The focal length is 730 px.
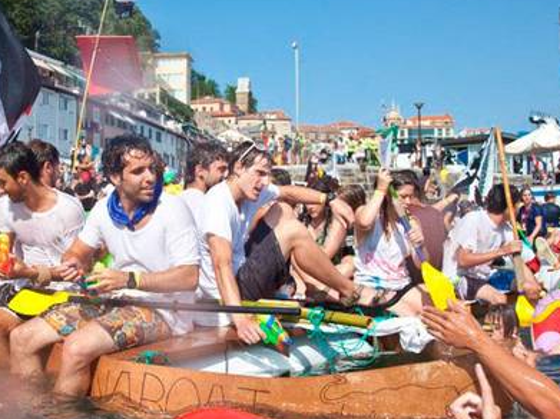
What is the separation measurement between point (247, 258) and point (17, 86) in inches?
89.8

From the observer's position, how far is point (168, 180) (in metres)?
10.9

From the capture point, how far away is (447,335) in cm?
353

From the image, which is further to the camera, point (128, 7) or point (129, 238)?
point (128, 7)

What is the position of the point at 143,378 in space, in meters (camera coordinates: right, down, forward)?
(-0.87, 1.08, 4.59)

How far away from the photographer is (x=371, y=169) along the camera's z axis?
3211 cm

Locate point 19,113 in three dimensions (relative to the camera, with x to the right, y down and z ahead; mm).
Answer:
(-2073, -766, 5690)

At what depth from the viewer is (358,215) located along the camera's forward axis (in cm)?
744

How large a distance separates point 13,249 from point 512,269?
646 centimetres

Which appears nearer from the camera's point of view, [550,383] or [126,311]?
[550,383]

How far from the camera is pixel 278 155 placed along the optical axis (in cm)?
4746

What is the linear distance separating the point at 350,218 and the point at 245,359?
3505 millimetres

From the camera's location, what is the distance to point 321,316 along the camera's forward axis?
4.78m

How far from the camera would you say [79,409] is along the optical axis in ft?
15.0

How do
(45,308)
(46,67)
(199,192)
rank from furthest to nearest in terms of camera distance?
(46,67)
(199,192)
(45,308)

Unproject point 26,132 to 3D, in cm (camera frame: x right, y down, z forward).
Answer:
(-1769, -542, 4994)

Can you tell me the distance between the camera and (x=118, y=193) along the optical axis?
524 cm

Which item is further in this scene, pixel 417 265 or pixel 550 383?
pixel 417 265

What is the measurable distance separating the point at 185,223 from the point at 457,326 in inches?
89.8

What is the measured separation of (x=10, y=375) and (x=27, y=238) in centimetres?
127

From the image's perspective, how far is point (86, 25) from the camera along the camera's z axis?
72790 mm

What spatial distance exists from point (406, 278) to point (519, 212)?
37.0 feet

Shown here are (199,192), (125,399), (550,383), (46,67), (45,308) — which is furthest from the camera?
(46,67)
